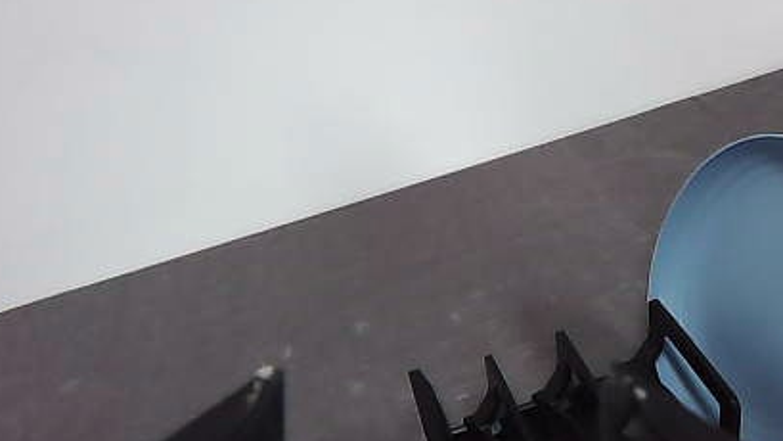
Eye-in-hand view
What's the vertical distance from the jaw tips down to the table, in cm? 37.4
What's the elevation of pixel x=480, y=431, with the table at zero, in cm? 2.9
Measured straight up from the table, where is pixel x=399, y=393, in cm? 0.0
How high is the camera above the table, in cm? 47.1
